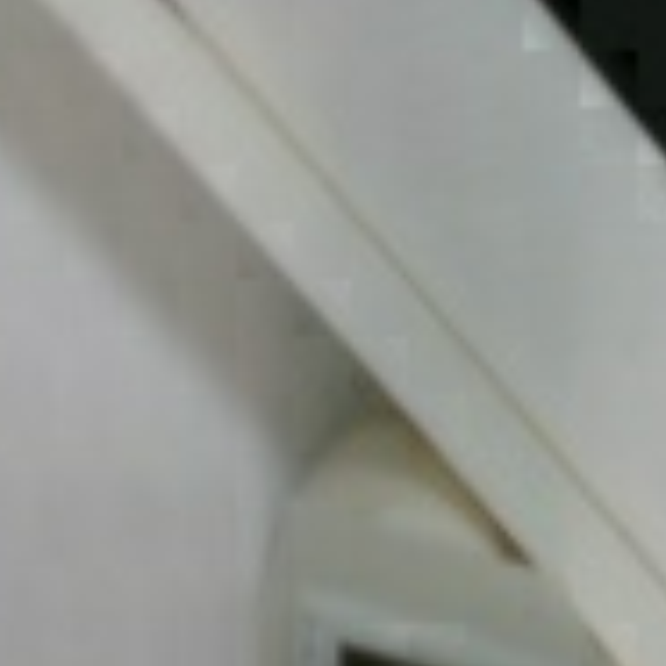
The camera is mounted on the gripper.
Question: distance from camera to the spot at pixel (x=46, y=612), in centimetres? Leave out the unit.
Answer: 15.1

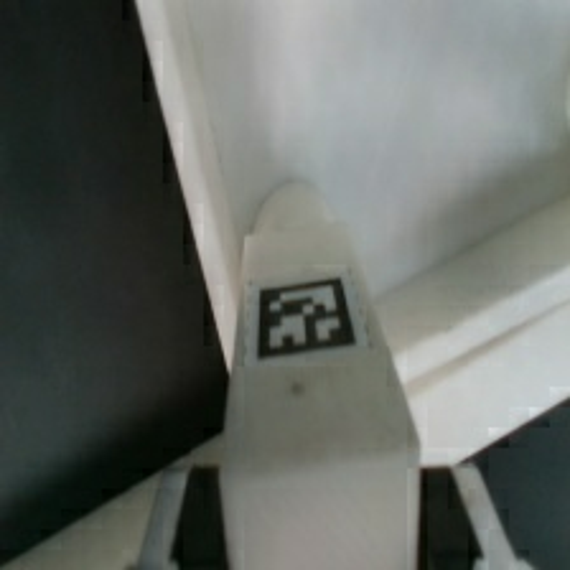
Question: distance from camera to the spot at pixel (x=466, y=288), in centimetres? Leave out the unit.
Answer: 14.0

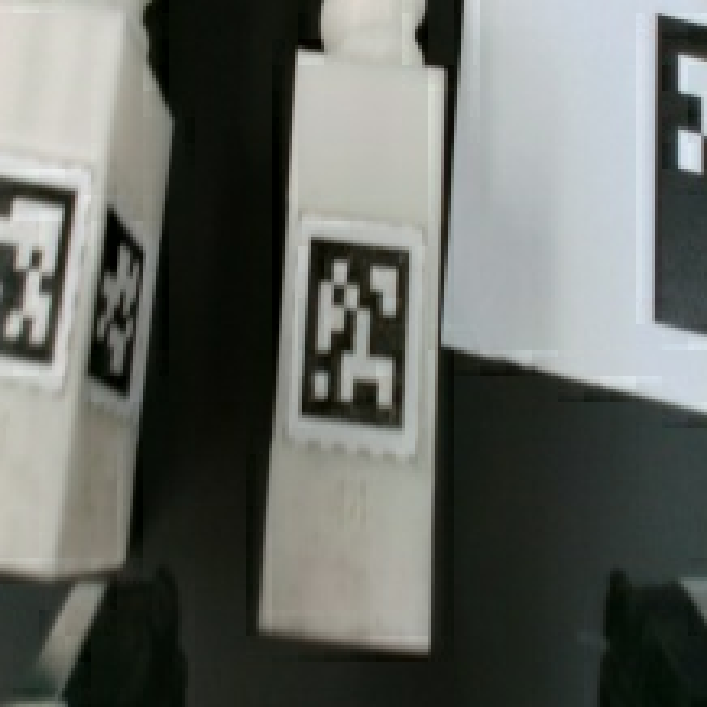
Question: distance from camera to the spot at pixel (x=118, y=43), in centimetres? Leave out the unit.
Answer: 10.3

